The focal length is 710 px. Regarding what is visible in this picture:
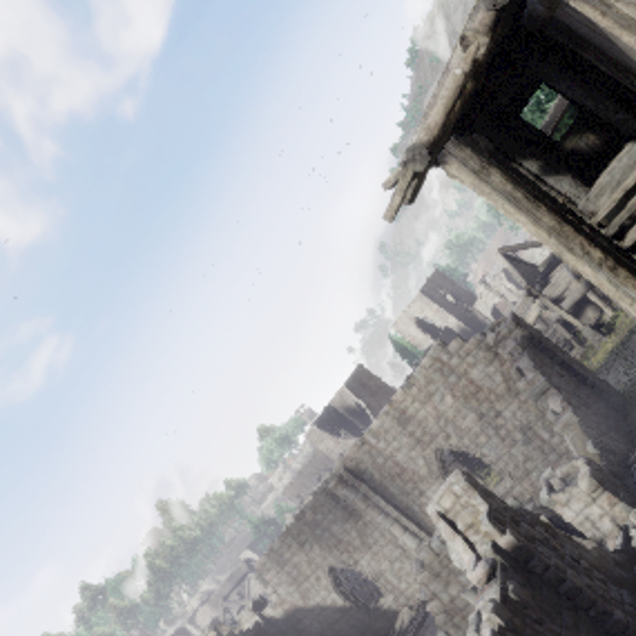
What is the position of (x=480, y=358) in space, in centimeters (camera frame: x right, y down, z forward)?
(638, 177, 2949)

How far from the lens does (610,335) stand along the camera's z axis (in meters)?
37.7

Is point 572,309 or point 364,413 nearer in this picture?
point 572,309

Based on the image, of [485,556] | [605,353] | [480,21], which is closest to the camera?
[480,21]

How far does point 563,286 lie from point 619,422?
51.7 ft

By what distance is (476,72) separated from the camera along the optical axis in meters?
8.82

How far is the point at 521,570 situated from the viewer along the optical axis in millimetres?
14108

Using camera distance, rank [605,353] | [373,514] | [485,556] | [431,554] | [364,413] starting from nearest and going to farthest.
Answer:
[485,556] < [431,554] < [373,514] < [605,353] < [364,413]

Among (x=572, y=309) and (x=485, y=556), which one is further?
(x=572, y=309)

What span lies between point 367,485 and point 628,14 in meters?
26.3

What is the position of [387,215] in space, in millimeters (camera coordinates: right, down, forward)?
(880, -1335, 9976)

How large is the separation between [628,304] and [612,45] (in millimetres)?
3296

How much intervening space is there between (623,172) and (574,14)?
411 cm

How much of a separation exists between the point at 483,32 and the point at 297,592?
31.2m

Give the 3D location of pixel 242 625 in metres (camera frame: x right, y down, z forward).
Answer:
(-4.03, 16.21, 35.87)

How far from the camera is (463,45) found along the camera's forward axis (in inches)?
344

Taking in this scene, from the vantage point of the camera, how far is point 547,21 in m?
10.6

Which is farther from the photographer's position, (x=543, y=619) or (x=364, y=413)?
(x=364, y=413)

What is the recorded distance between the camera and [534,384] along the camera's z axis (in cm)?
2635

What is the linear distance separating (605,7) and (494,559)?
9.84 meters

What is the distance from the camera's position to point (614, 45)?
9.55 metres

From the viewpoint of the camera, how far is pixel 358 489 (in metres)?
31.9

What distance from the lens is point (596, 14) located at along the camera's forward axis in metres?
8.22
